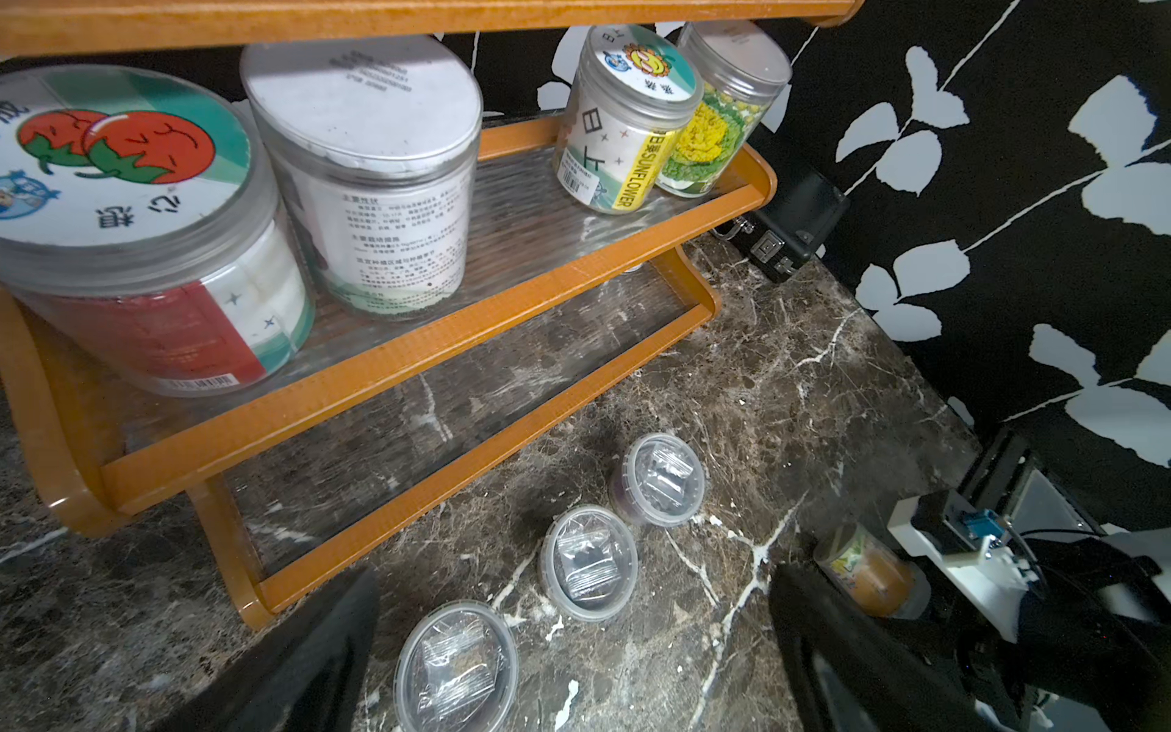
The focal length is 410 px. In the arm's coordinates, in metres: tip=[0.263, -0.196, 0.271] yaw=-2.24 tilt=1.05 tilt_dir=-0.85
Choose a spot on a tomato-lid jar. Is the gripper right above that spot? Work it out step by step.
Tomato-lid jar: at (148, 255)
Spot straight below the gripper: (483, 613)
Error right in the image: about -0.125 m
Error up in the image: about 0.079 m
Image right, in the arm's axes = (cos(yaw), sin(yaw)) = (cos(-2.24), sin(-2.24)) = (-0.620, -0.784)
Image up, in the arm's axes = (-sin(yaw), cos(yaw)) = (0.784, -0.620)
Move = error right * image right + error up * image up = -0.125 * (-0.620, -0.784) + 0.079 * (0.784, -0.620) = (0.139, 0.049) m
Goal = tip + move = (0.263, -0.196) + (0.139, 0.049) = (0.402, -0.147) m
Length of the move = sqrt(0.139^2 + 0.049^2) = 0.147 m
Lined up (within 0.02 m)? 0.147 >= 0.02, so no
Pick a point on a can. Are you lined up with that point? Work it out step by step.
Can: at (636, 95)
Spot straight below the gripper: (483, 613)
Error right in the image: about 0.042 m
Error up in the image: about 0.244 m
Image right, in the arm's axes = (cos(yaw), sin(yaw)) = (cos(-2.24), sin(-2.24)) = (-0.620, -0.784)
Image up, in the arm's axes = (-sin(yaw), cos(yaw)) = (0.784, -0.620)
Move = error right * image right + error up * image up = 0.042 * (-0.620, -0.784) + 0.244 * (0.784, -0.620) = (0.165, -0.184) m
Goal = tip + move = (0.263, -0.196) + (0.165, -0.184) = (0.428, -0.380) m
Length of the move = sqrt(0.165^2 + (-0.184)^2) = 0.247 m
Lined up (within 0.02 m)? 0.247 >= 0.02, so no
